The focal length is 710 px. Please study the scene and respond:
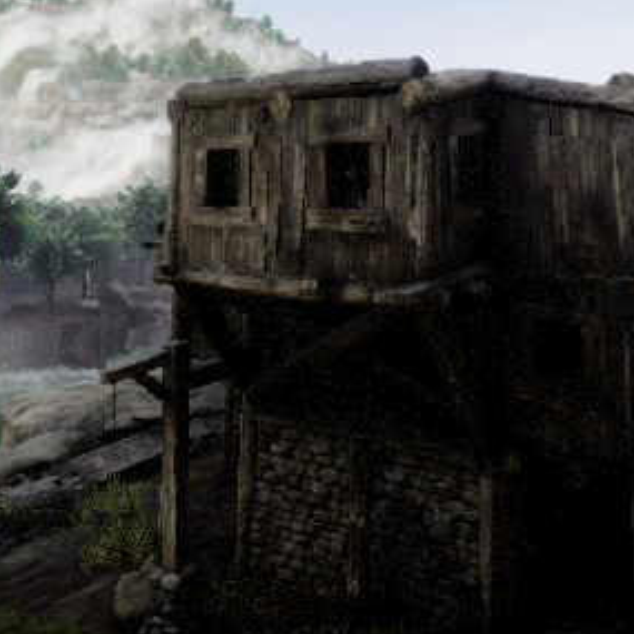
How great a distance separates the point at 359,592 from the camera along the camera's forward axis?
13185 mm

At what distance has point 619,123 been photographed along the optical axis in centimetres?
955

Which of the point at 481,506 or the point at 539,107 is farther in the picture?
the point at 481,506

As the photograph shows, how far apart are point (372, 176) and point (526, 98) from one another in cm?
303

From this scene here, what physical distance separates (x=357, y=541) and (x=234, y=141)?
23.1ft

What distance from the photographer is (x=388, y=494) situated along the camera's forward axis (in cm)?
1267

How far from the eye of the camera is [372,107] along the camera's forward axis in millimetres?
9417

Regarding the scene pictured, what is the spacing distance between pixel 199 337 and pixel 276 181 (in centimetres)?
880

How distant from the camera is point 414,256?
9215 mm

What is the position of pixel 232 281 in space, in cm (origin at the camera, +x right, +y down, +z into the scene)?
(-124, -64, 1115)

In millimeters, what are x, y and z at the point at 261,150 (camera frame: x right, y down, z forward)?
(-829, -2577, 10666)

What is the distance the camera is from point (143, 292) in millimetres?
76126

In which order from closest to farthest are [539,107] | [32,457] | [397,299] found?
1. [397,299]
2. [539,107]
3. [32,457]

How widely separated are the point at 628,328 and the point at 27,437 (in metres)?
27.0

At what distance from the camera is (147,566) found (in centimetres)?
1461

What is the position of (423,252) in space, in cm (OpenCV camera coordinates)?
(141, -89, 920)

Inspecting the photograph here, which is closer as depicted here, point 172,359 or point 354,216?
point 354,216

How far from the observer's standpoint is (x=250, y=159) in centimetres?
1078

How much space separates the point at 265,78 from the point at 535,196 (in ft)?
14.7

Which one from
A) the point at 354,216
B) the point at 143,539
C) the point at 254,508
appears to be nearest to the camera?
the point at 354,216

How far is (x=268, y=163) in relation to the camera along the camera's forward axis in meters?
10.6

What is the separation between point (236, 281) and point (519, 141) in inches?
191

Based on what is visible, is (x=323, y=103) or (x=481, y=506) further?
(x=481, y=506)
